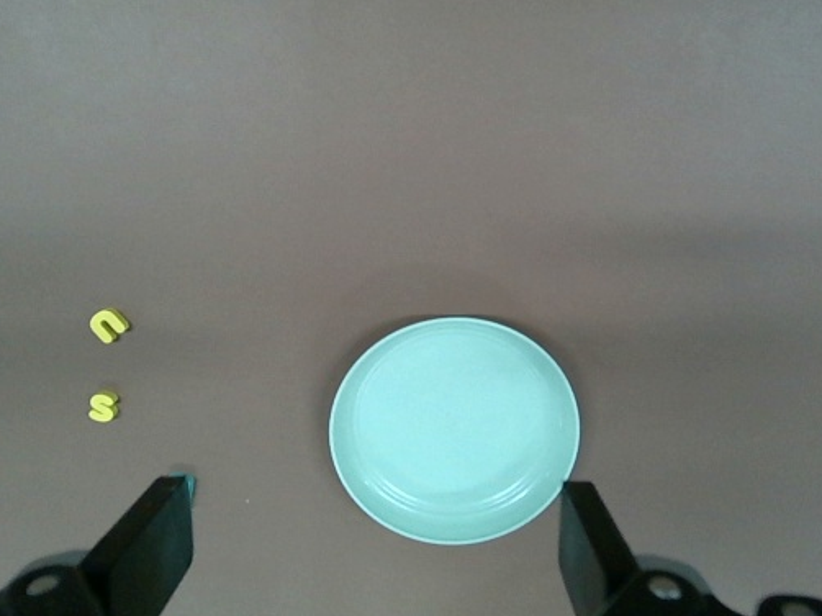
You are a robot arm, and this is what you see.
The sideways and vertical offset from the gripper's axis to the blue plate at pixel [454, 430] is 1.6 inches to the right and 4.6 inches down.
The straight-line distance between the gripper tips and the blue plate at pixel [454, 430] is 14.5 inches.
